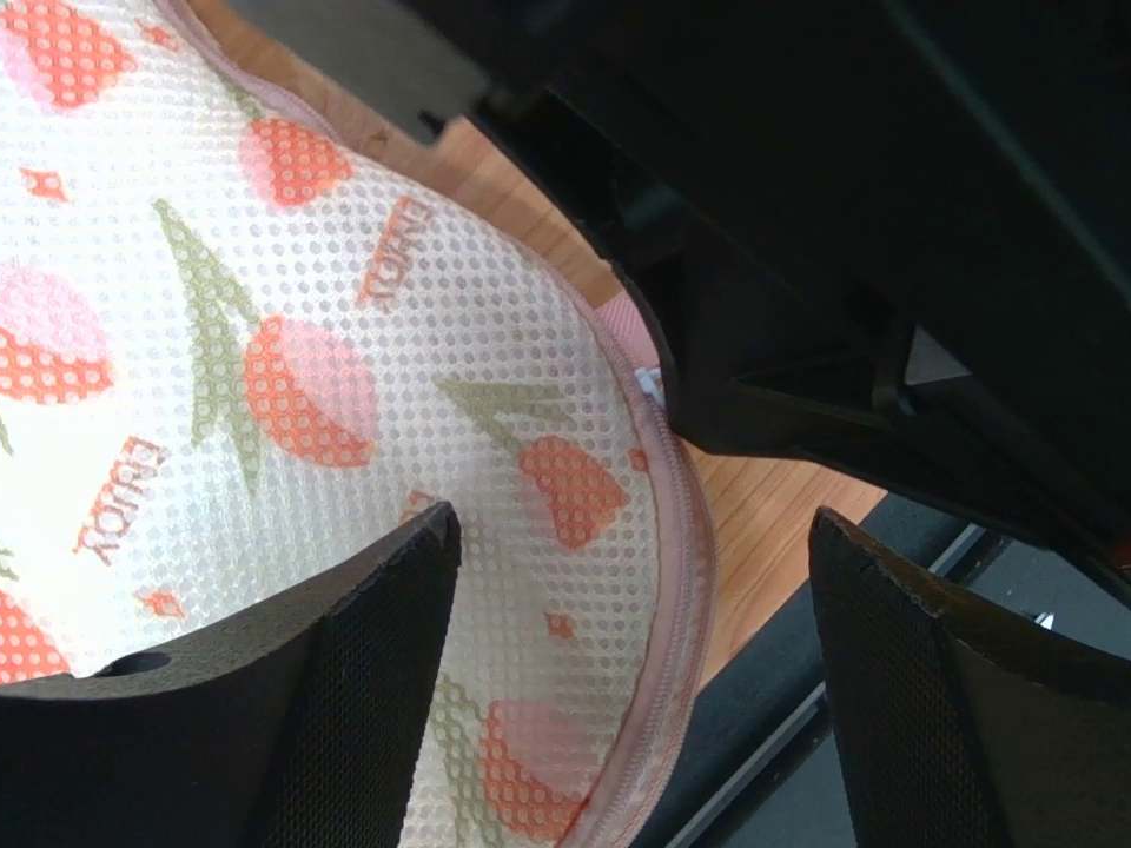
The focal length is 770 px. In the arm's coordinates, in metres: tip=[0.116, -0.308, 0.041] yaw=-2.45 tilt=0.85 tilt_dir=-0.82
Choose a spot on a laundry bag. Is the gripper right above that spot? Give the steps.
Laundry bag: at (224, 355)
Going straight down, the gripper lands at: (630, 529)
Gap right in the image ≈ -0.075 m
Gap up in the image ≈ 0.033 m
Image right, in the arm's axes = (cos(yaw), sin(yaw)) = (cos(-2.45), sin(-2.45)) = (-0.770, -0.638)
Image up, in the arm's axes = (-sin(yaw), cos(yaw)) = (0.638, -0.770)
Move = gap right * image right + gap up * image up = -0.075 * (-0.770, -0.638) + 0.033 * (0.638, -0.770) = (0.079, 0.022) m
Goal = tip + move = (0.116, -0.308) + (0.079, 0.022) = (0.195, -0.286) m
Distance to move = sqrt(0.079^2 + 0.022^2) = 0.082 m
Lined up (within 0.02 m)? 0.082 >= 0.02, so no
